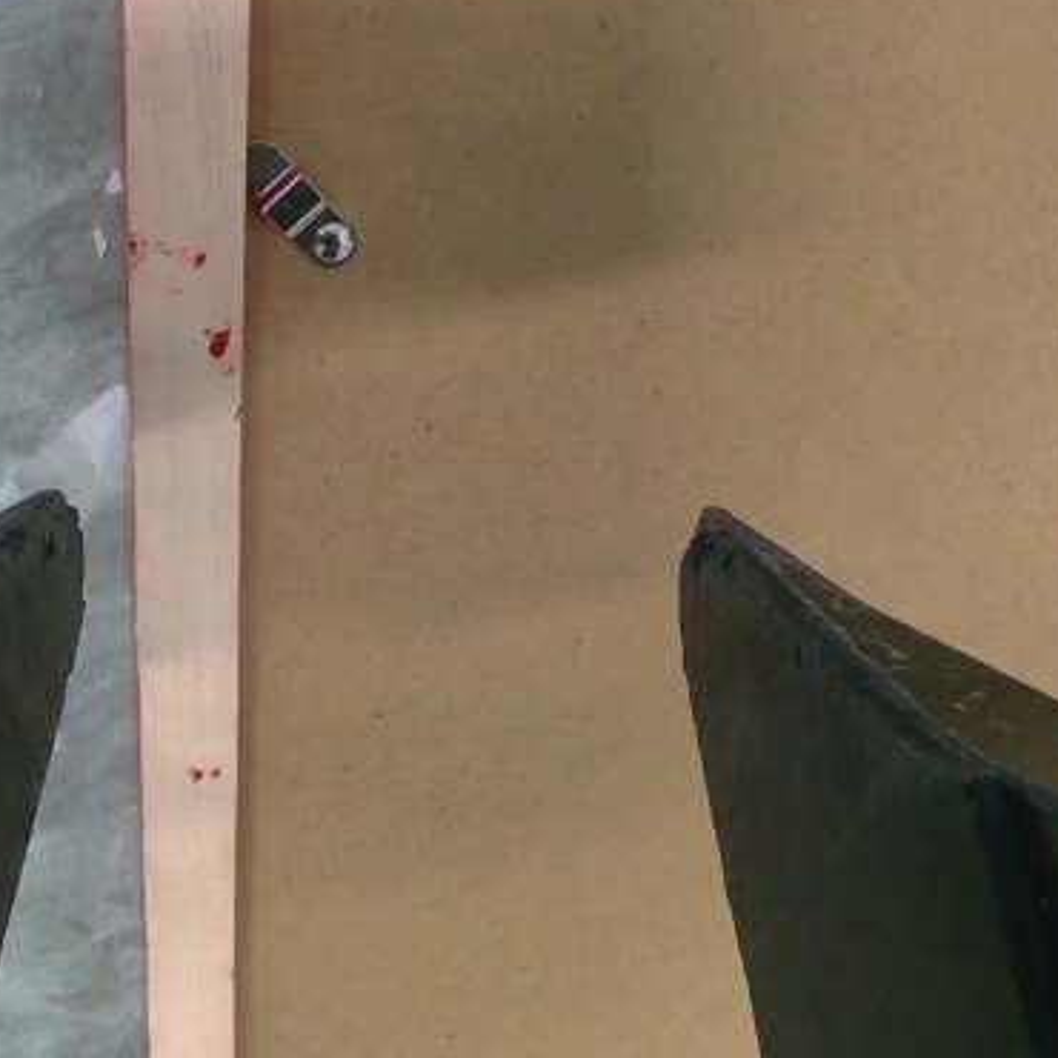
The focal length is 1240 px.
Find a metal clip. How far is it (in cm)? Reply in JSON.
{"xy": [287, 198], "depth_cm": 17.9}
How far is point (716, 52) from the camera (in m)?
0.186
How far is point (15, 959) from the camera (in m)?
0.232
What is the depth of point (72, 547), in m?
0.143
